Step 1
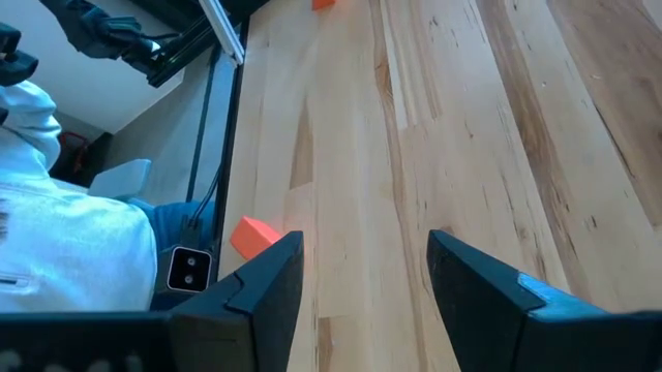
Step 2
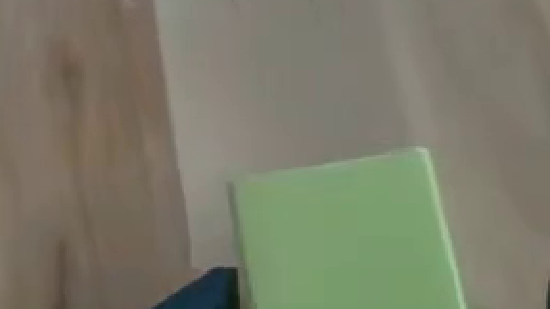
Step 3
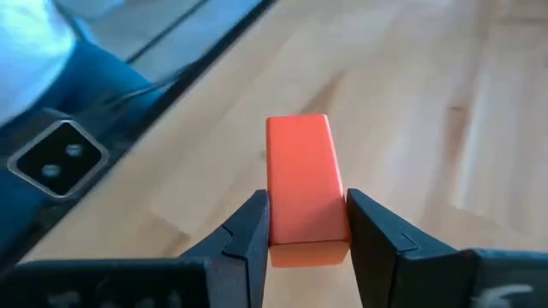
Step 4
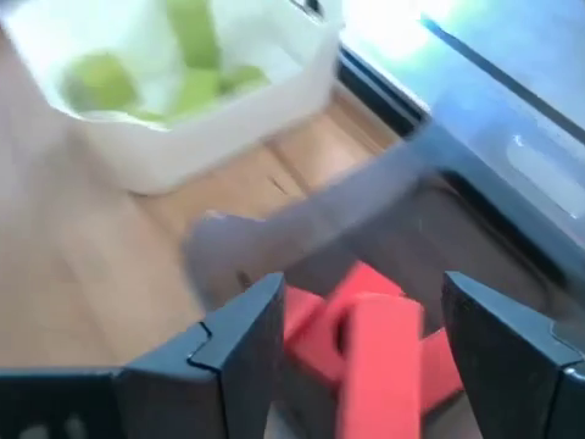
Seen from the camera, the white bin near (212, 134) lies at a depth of 0.3 m.
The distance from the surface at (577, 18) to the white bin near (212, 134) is 2.5 m.
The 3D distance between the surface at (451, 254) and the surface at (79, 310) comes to 0.2 m.
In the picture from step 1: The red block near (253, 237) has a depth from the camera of 0.3 m.
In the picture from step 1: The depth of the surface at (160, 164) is 2.6 m.
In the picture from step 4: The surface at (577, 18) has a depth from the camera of 1.9 m.
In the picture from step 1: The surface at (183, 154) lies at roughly 2.4 m from the camera.
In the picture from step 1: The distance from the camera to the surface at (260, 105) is 0.4 m.
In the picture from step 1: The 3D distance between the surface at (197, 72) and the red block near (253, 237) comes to 2.9 m.
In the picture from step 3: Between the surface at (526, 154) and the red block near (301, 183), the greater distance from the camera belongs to the surface at (526, 154).
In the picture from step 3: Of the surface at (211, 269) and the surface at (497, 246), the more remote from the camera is the surface at (497, 246).
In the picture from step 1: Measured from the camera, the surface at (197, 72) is 2.8 m away.
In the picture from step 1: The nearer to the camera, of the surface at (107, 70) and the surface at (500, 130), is the surface at (500, 130).
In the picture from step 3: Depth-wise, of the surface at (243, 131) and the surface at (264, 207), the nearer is the surface at (264, 207).
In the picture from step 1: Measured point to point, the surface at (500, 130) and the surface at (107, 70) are 3.4 m apart.
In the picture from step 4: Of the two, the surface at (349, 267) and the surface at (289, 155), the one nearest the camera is the surface at (349, 267).
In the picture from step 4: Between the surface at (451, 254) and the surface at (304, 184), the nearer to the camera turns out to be the surface at (451, 254).
